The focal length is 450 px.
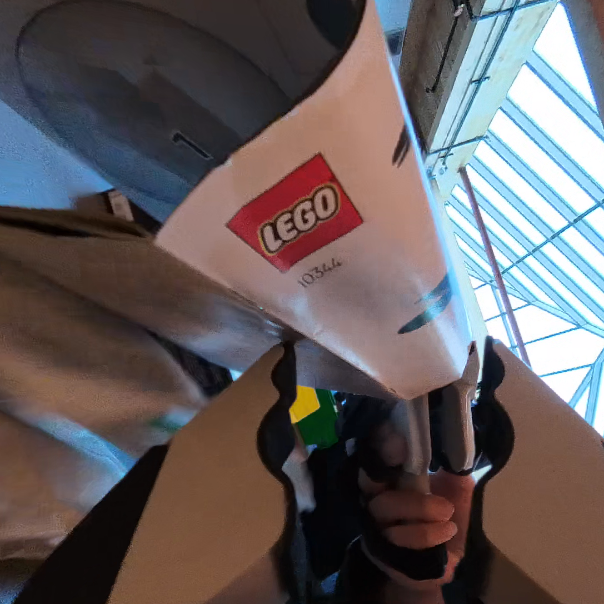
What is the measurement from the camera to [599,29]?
2.56 m

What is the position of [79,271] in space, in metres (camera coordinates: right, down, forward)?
(-0.058, -0.006, 0.141)

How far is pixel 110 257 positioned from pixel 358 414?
0.18 m

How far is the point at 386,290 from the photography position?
4.45 inches

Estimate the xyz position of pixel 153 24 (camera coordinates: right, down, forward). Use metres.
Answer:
(-0.026, -0.052, 0.107)

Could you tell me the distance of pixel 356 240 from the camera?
9.6 cm

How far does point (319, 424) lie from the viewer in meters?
1.13

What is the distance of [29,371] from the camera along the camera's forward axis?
17.7 centimetres

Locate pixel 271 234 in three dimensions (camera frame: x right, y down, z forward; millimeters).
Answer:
(-5, -12, 96)

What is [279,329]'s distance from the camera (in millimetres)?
143

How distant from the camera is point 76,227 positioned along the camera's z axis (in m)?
0.16

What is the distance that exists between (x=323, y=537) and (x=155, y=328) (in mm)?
410

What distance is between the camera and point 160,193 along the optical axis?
0.16 metres

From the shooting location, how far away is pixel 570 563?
5.5cm
